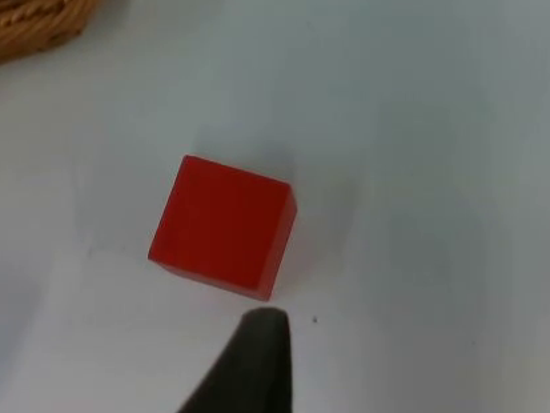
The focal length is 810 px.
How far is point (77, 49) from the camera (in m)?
0.427
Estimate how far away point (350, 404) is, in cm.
37.0
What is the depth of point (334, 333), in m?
0.380
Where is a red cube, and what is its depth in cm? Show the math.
Position in the image: (224, 225)
Endpoints: (207, 282), (243, 169)
Span in pixels = sqrt((243 - 207)^2 + (282 - 169)^2) = 119 px
Actual span ≈ 5.1 cm
Distance from the camera = focal length * actual span / span in pixels = 810 * 5.1 / 119 = 34.7 cm
